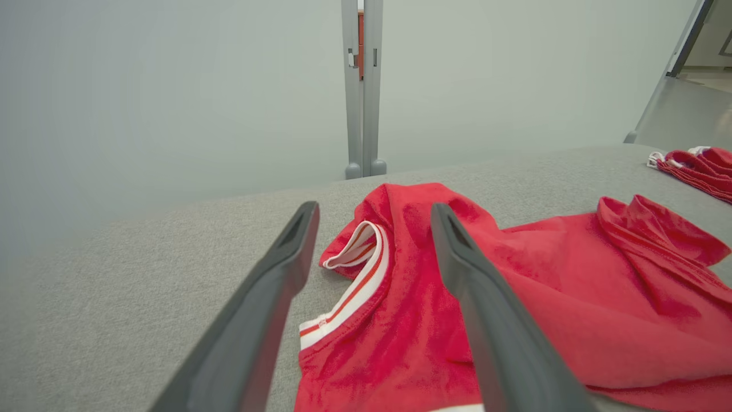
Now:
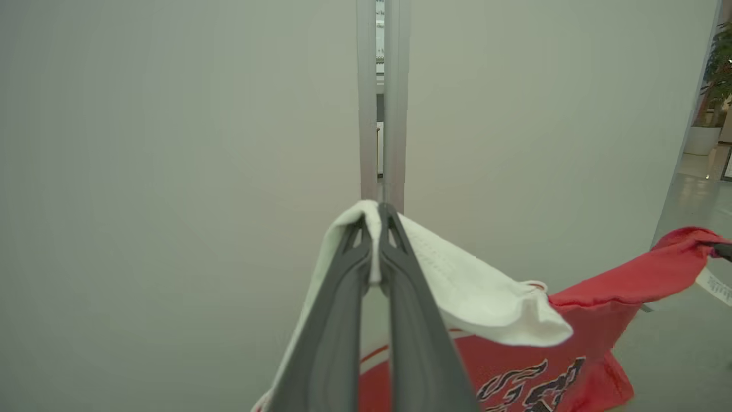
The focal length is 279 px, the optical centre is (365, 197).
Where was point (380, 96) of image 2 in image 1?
out of view
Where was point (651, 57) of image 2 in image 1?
out of view
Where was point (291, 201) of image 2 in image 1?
out of view
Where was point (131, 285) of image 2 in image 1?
[135, 71]
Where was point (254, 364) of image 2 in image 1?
[247, 155]
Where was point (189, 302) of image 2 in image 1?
[185, 92]
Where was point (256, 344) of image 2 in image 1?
[246, 136]
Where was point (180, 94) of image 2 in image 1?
out of view
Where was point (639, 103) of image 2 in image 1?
out of view
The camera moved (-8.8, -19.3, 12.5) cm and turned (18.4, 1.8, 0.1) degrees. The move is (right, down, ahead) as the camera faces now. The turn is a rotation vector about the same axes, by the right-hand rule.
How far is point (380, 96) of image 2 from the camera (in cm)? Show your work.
In image 1: out of view, so can't triangulate
Depth by eye: about 44.3 cm
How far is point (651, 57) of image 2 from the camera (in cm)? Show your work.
In image 1: out of view, so can't triangulate
Depth by eye: about 57.3 cm
